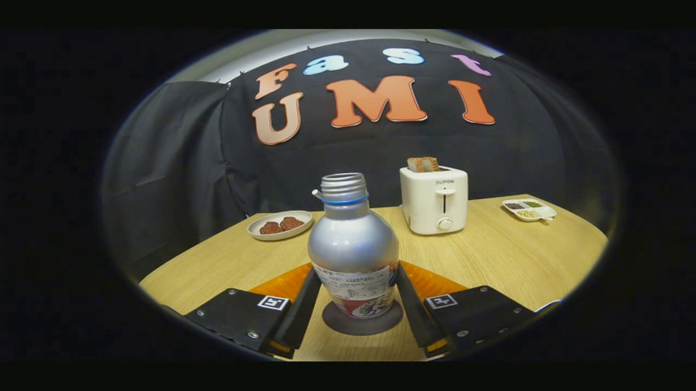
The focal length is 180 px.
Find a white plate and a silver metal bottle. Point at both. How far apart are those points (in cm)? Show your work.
White plate: at (300, 215), depth ~ 61.6 cm
Silver metal bottle: at (354, 242), depth ~ 10.6 cm
Gap in the image plane ~ 18.4 cm
Depth gap = 61.6 - 10.6 = 51.0 cm
Distance = sqrt(gap in the image plane**2 + depth gap**2) = sqrt(18.4**2 + 51.0**2) = 54.2 cm
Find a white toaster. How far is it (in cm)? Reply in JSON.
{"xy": [433, 190], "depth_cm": 31.7}
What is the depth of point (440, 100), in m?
0.515
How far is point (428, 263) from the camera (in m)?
0.268
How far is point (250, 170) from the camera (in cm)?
87.3
